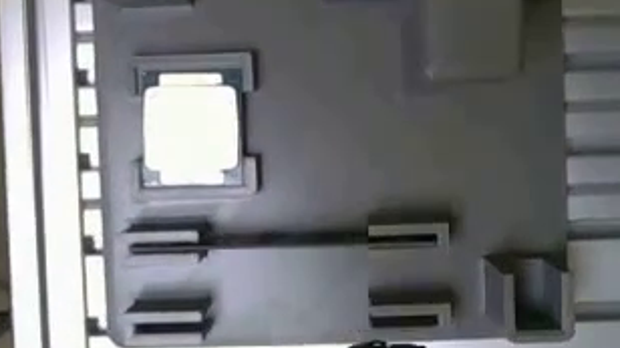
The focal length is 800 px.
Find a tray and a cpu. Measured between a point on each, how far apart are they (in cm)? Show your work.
Tray: at (325, 97), depth: about 36.5 cm
Cpu: at (194, 133), depth: about 35.2 cm
Offset across the image: about 6.1 cm
Depth offset = 36.5 - 35.2 = 1.3 cm
Total distance = sqrt(offset across the image^2 + depth offset^2) = sqrt(6.1^2 + 1.3^2) = 6.2 cm
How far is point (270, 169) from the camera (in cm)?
36.7
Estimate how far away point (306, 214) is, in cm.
36.8
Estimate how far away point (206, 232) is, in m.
0.37
